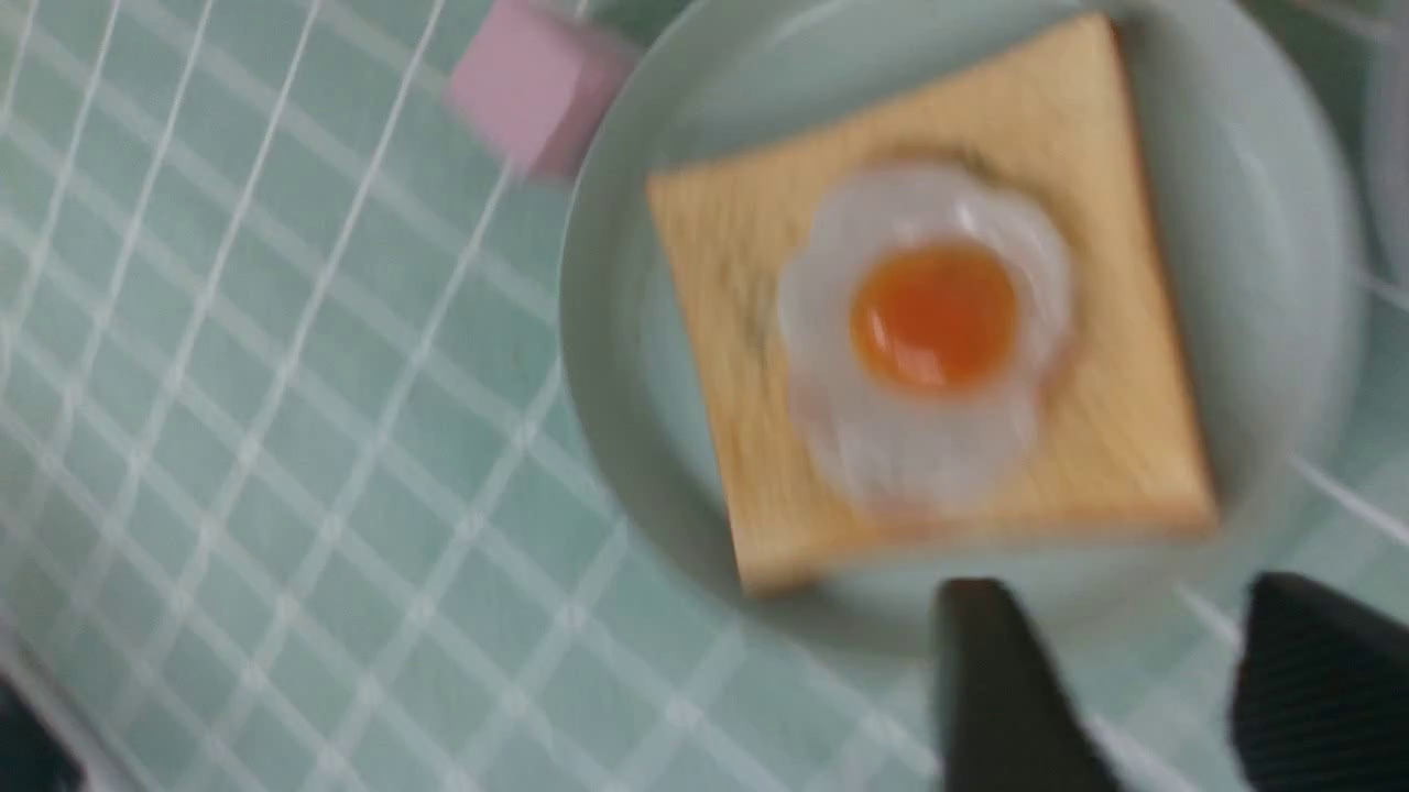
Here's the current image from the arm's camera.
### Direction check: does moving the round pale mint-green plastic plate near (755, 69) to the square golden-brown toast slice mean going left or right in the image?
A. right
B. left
A

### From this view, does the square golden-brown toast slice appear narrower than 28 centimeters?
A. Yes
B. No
A

